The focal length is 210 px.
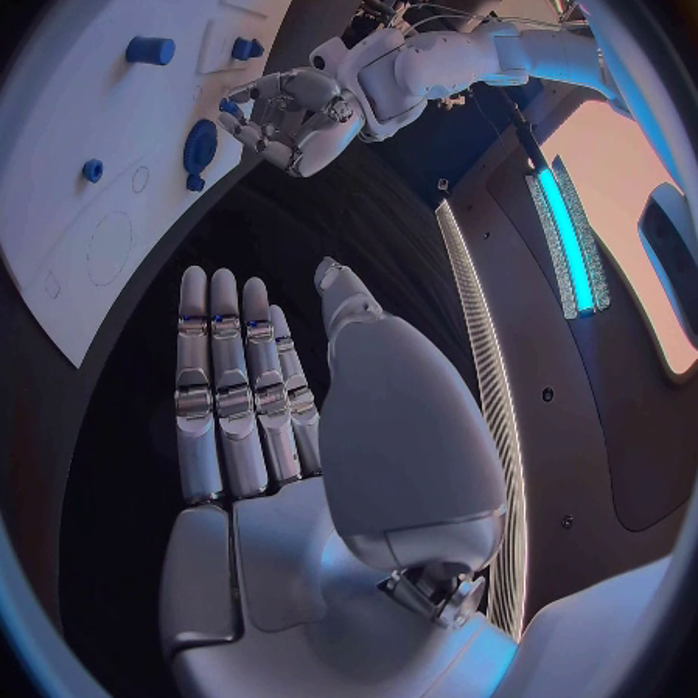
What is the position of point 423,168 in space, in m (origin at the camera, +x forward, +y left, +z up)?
(2.561, -1.120, 2.127)

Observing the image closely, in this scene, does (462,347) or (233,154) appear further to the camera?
(462,347)

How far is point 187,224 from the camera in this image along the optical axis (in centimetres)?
26.7

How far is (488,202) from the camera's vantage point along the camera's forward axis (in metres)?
2.045

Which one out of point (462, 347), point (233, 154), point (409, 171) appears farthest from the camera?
point (409, 171)

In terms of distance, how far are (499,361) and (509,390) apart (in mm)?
236

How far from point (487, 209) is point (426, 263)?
49.04 inches

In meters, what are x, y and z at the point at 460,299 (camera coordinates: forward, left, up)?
(2.159, -1.266, 0.450)

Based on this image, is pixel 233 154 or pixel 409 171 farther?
pixel 409 171

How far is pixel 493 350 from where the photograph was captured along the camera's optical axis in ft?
5.353

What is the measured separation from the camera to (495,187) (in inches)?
77.99

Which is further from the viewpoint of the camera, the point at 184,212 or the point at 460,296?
the point at 460,296

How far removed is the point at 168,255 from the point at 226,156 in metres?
0.168

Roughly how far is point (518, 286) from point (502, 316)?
26.9cm

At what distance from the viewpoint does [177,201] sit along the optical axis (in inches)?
7.81

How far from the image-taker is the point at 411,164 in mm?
2518

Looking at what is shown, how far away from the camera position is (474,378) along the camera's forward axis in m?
1.728

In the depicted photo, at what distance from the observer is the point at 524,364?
1.325m

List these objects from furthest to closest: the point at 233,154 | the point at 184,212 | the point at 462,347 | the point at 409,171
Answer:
the point at 409,171, the point at 462,347, the point at 233,154, the point at 184,212

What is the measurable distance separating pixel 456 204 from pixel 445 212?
0.670 feet

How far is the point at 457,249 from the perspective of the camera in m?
2.402

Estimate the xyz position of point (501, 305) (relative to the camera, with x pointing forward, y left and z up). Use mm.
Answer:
(1667, -1437, 330)

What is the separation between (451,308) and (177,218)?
208.8cm
